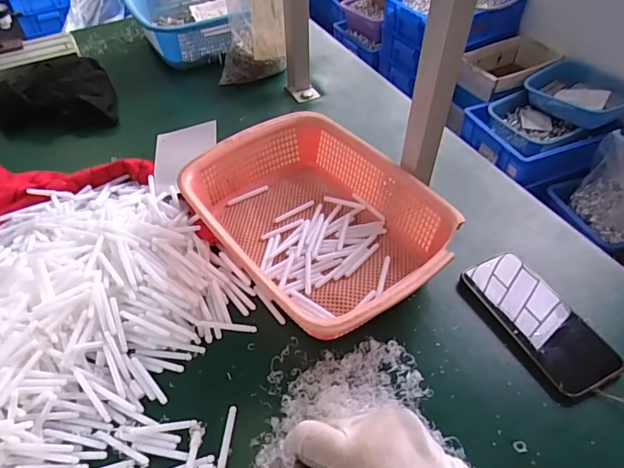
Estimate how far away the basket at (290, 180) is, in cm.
51.9
